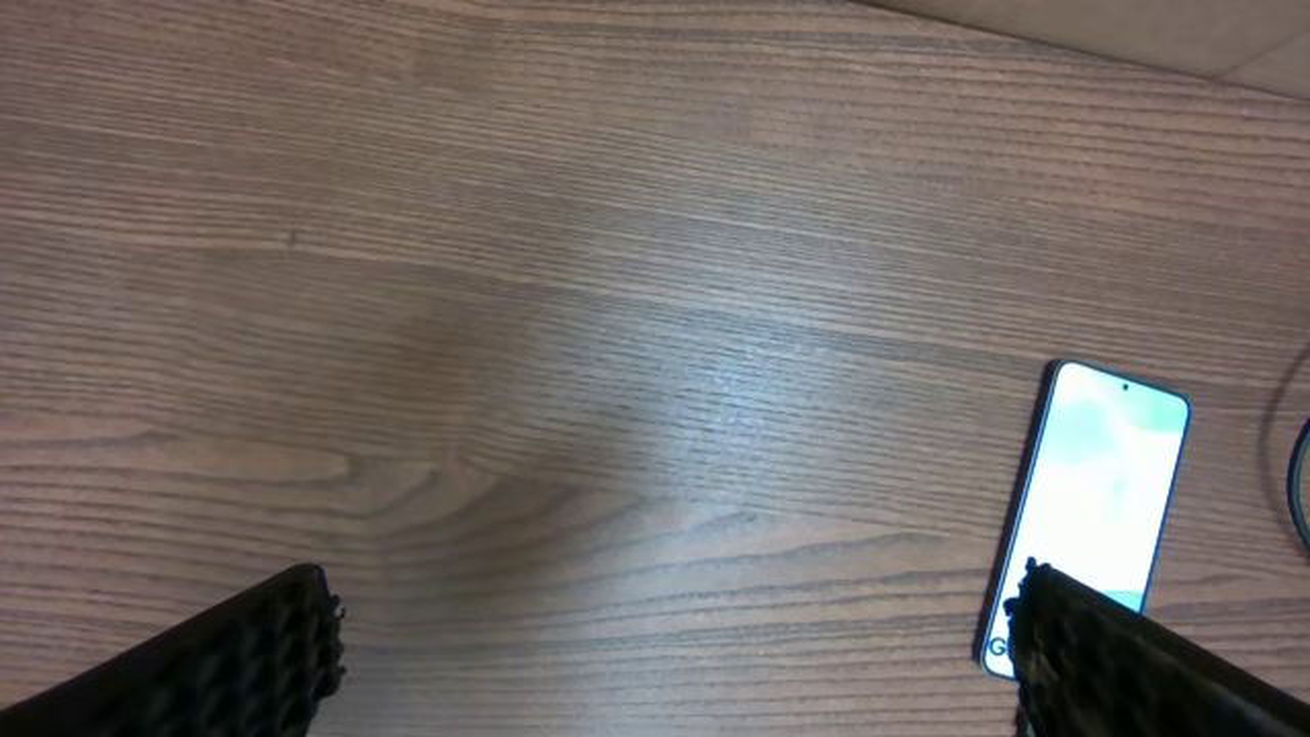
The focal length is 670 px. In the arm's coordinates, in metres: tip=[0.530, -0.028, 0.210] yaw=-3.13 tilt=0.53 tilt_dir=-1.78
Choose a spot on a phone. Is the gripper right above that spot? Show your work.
Phone: at (1094, 492)
Going straight down, the gripper lands at: (594, 468)
Gap right in the picture ~ 0.245 m
Gap up in the picture ~ -0.011 m
Picture right, in the arm's axes = (cos(yaw), sin(yaw)) = (cos(-3.13), sin(-3.13)) = (-1.000, -0.012)
Picture up, in the arm's axes = (-sin(yaw), cos(yaw)) = (0.012, -1.000)
Move = gap right * picture right + gap up * picture up = 0.245 * (-1.000, -0.012) + (-0.011) * (0.012, -1.000) = (-0.245, 0.008) m
Target = tip + move = (0.530, -0.028) + (-0.245, 0.008) = (0.285, -0.020) m
Length of the move = sqrt((-0.245)**2 + 0.008**2) = 0.245 m
Lined up (within 0.02 m)? 0.245 >= 0.02, so no
